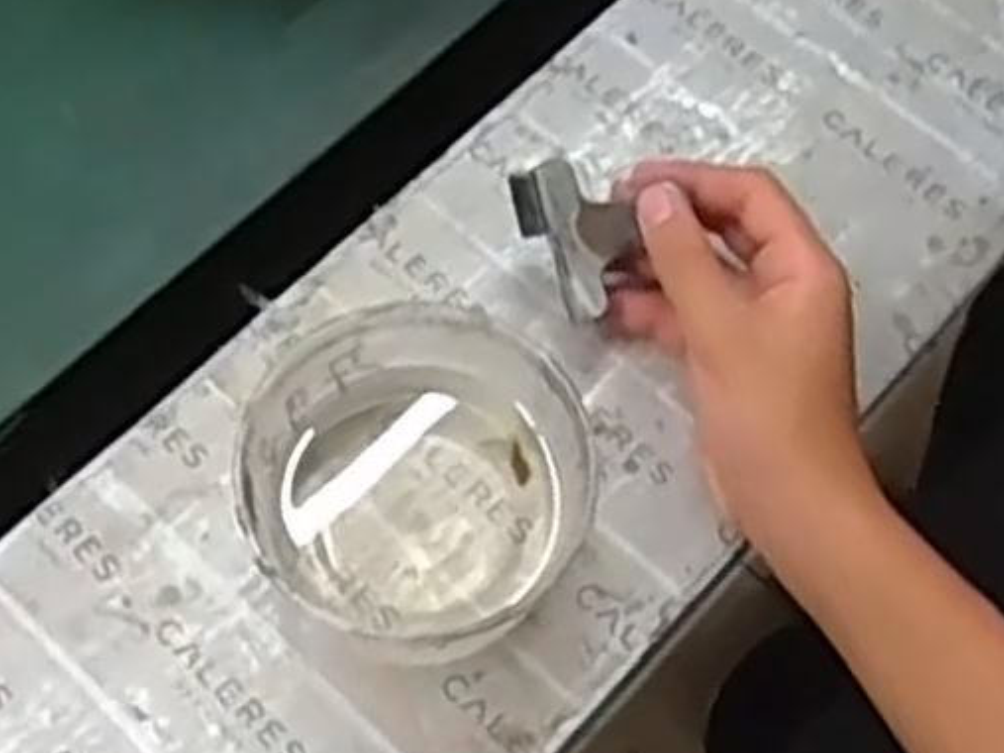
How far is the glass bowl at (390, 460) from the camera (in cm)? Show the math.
Endpoints: (231, 480), (595, 480)
Actual span ≈ 12.6 cm
Span in pixels = 595 - 231 = 364 px
Focal length ≈ 1450 px
Distance = focal length * actual span / span in pixels = 1450 * 12.6 / 364 = 50.2 cm
